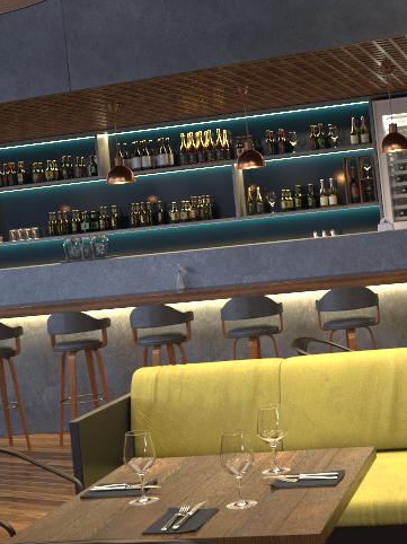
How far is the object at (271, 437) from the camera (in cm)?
318.7
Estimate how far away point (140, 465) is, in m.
2.942
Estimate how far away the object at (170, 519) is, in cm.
275.2
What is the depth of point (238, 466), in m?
2.789
